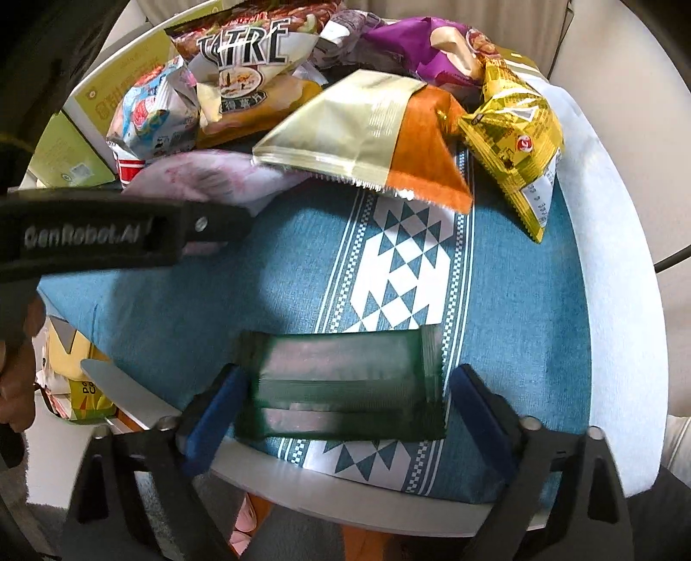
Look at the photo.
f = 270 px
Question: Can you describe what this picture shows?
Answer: A gripper reaches over a table with a blue and white patterned cloth, where a number of colourful snack packets are piled towards the back and one dark green packet lies in front.

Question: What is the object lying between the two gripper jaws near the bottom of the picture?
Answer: It is a dark green, shiny rectangular packet with crimped ends.

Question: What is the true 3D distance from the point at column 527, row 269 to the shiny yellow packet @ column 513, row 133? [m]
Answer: ~0.068 meters

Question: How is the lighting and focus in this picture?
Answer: Bright enough, with some shadows and slight blur

